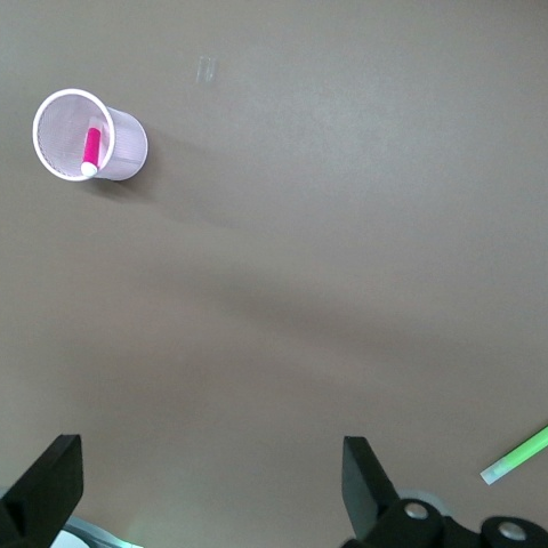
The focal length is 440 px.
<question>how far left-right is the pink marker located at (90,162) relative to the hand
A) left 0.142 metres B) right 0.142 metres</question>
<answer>A)</answer>
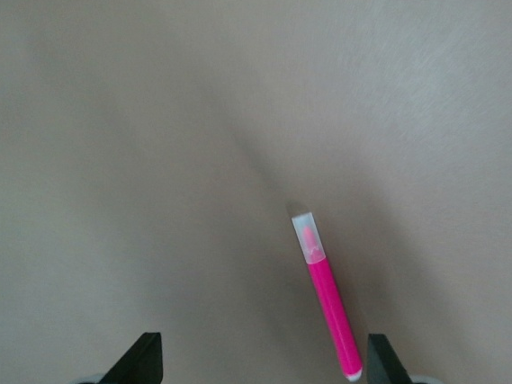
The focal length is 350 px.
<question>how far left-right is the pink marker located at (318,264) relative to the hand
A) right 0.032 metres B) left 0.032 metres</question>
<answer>A)</answer>
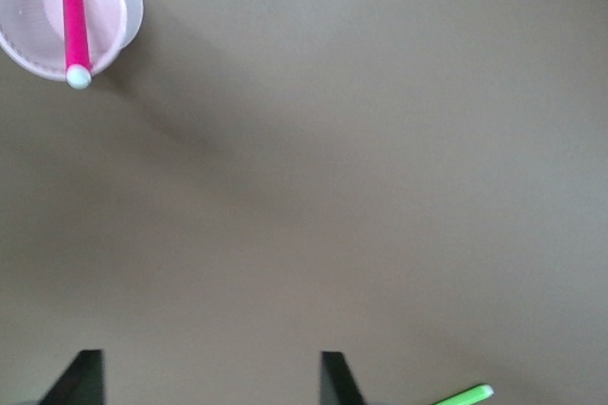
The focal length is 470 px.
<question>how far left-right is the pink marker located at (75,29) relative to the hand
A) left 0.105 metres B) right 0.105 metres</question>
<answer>A)</answer>
